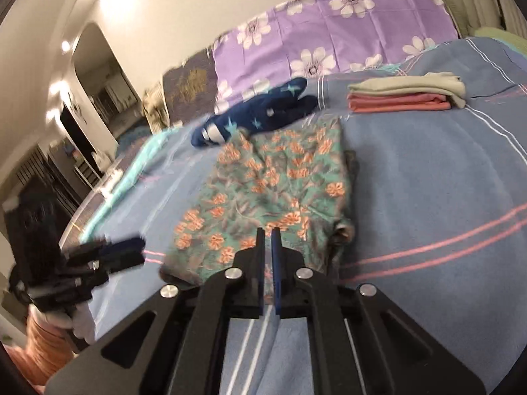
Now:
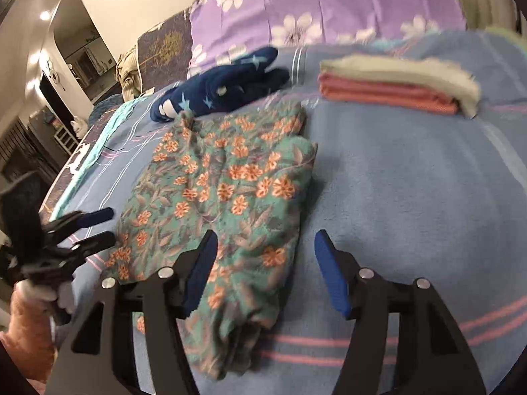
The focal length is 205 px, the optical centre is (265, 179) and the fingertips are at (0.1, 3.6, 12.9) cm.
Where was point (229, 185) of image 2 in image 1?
[296, 170]
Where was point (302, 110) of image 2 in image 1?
[339, 122]
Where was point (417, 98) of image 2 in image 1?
[422, 101]
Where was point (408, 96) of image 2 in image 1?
[415, 101]
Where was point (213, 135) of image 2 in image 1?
[268, 146]
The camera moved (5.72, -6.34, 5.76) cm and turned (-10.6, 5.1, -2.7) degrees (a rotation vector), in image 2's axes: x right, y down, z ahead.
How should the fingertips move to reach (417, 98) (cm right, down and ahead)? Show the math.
Same point in image 1: (422, 101)
Lens distortion: too large to triangulate
Estimated depth ~ 18.3 cm
Right of the camera ~ 18.4 cm
Down from the camera ~ -9.8 cm
Offset = (right, down, depth) - fingertips = (18.4, -9.8, 18.3) - (0.1, 3.6, 12.9) = (18.3, -13.4, 5.4) cm
If I closed now, would that point be between the fingertips? no
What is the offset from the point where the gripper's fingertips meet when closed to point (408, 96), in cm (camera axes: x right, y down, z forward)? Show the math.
Same point in image 1: (415, 101)
Lens distortion: too large to triangulate
Estimated depth ~ 18.9 cm
Right of the camera ~ 17.4 cm
Down from the camera ~ -10.1 cm
Offset = (right, down, depth) - fingertips = (17.4, -10.1, 18.9) - (0.1, 3.6, 12.9) = (17.3, -13.7, 6.0) cm
If I closed now, would that point be between the fingertips? no
